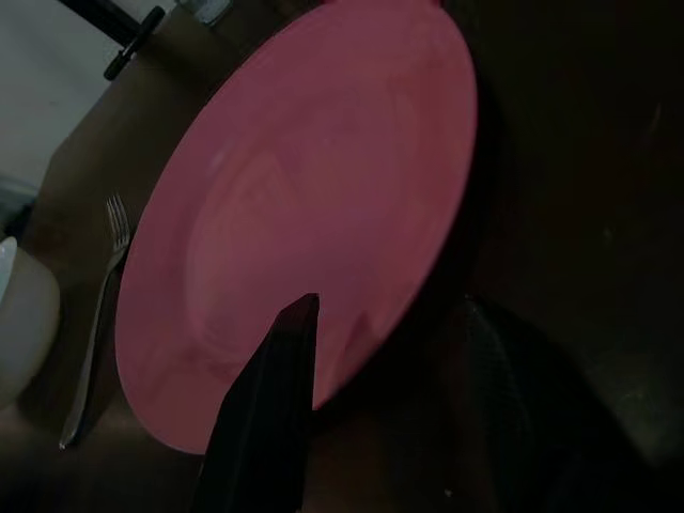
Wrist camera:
What's the 3D distance the spot at pixel (x=354, y=494) to the spot at pixel (x=386, y=66)?
A. 169 mm B. 114 mm
Answer: A
What's the additional depth of the spot at pixel (x=16, y=267) compared with the spot at pixel (x=550, y=302)?
A. 100 mm B. 466 mm C. 216 mm
Answer: C
Is the distance from the camera to the spot at pixel (x=354, y=494) smaller than the distance from the camera to the spot at pixel (x=269, y=337)?
A. Yes B. No
Answer: B
how far away is the spot at pixel (x=386, y=66) from the camera in this shot
A. 272 mm B. 382 mm C. 194 mm D. 139 mm
Answer: C
Quick one: depth of the spot at pixel (x=122, y=341)?
A. 103 mm B. 237 mm C. 156 mm
Answer: B
the spot at pixel (x=199, y=173) further than 300 mm from cam
A. Yes B. No
Answer: B
Now find how far the spot at pixel (x=122, y=341) is from the spot at pixel (x=269, y=337).
A. 187 mm B. 1373 mm C. 364 mm D. 707 mm
Answer: A
Straight-line distance, the spot at pixel (x=550, y=302) to the spot at pixel (x=199, y=173)?
A. 58 mm B. 209 mm C. 31 mm D. 111 mm
Answer: B
